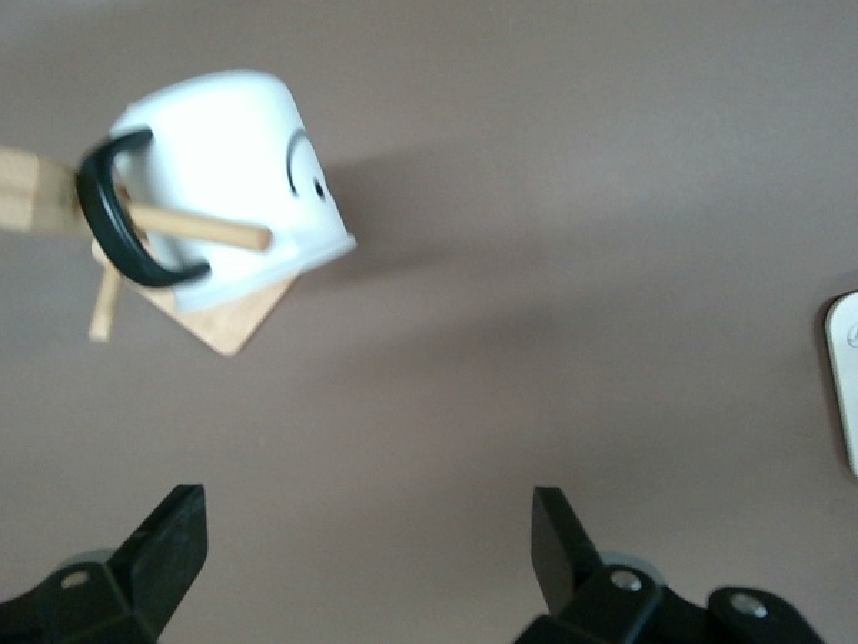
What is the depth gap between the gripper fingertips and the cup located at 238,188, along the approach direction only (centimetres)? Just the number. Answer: 7.6
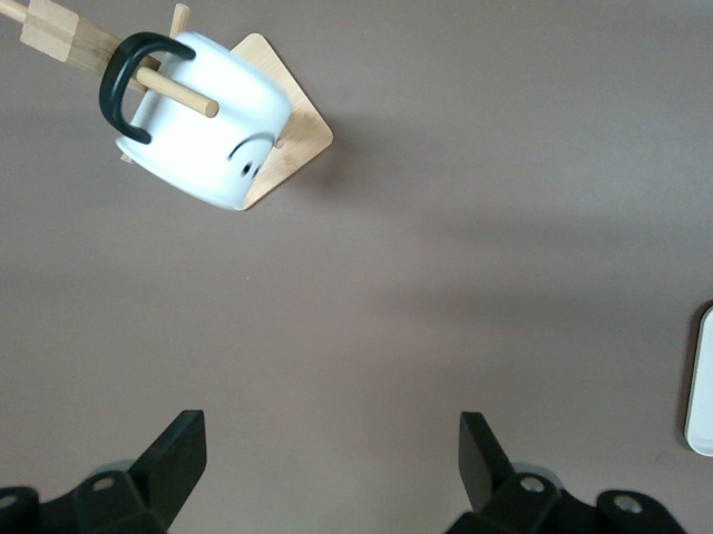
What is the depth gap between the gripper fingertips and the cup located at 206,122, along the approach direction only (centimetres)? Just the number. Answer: 10.4
